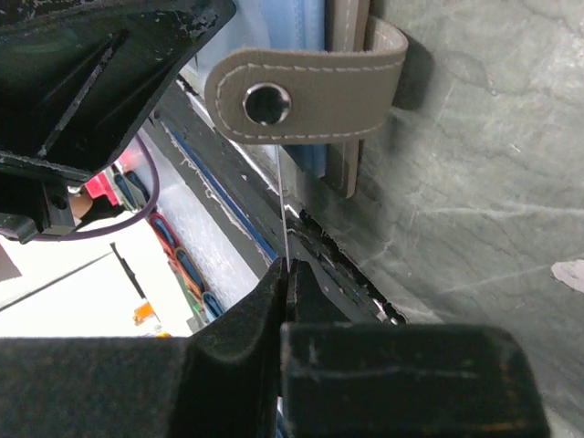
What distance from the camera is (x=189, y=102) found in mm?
248

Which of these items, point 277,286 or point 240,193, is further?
point 240,193

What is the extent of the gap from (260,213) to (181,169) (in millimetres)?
139

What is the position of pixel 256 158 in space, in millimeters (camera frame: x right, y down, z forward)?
(-17, -30, 198)

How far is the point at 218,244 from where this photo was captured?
363mm

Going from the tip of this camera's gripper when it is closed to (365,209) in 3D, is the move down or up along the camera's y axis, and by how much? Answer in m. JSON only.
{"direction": "up", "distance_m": 0.021}

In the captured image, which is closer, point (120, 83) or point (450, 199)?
point (450, 199)

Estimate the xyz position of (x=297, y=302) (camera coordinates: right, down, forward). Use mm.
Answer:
(1, 20, 97)

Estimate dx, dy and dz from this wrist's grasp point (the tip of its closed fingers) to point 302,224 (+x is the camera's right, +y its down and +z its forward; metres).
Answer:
(0.004, -0.016, 0.037)

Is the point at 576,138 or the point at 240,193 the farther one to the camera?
the point at 240,193

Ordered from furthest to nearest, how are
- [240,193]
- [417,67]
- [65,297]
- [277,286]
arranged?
[65,297] → [240,193] → [277,286] → [417,67]

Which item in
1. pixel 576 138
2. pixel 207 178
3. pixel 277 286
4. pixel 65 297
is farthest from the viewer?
pixel 65 297

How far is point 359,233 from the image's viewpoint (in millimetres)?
148

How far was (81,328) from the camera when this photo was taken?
2.770m

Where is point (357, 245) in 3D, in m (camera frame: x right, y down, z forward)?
(0.026, 0.011, 0.155)

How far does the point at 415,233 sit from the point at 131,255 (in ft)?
9.911

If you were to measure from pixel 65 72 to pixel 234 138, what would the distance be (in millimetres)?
76

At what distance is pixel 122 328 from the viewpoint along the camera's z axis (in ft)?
9.189

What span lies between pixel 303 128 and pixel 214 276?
0.427 meters

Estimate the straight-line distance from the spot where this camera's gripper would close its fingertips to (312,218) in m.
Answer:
0.034

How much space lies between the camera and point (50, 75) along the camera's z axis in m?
0.122

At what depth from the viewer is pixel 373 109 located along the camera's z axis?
0.288 feet

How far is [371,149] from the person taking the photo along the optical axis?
11.8cm

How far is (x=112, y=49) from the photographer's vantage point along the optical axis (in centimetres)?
12.3

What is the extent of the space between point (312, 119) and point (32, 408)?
6.9 centimetres

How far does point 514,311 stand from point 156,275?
2956 millimetres

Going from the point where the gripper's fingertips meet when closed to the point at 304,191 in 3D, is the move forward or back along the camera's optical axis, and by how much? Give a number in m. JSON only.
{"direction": "forward", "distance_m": 0.022}
